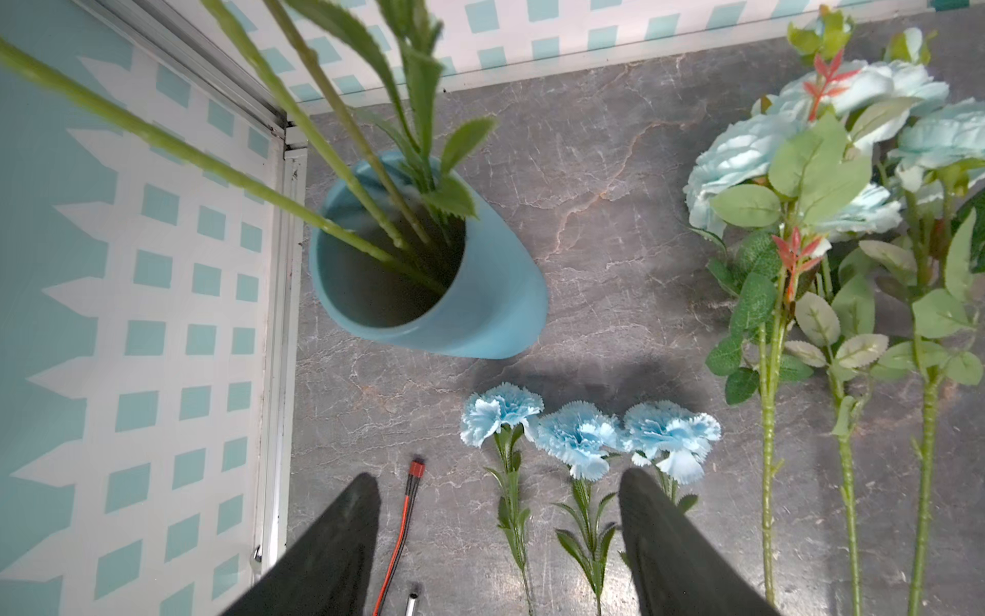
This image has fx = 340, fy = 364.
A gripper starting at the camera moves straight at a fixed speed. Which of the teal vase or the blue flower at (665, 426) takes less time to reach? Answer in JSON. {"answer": "the teal vase"}
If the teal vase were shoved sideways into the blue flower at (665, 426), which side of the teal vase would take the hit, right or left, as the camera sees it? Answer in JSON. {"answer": "right"}
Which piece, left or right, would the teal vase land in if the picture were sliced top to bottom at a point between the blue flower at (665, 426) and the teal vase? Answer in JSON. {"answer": "left"}
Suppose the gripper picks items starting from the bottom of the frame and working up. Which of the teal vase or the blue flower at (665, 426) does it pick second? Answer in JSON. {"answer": "the teal vase"}
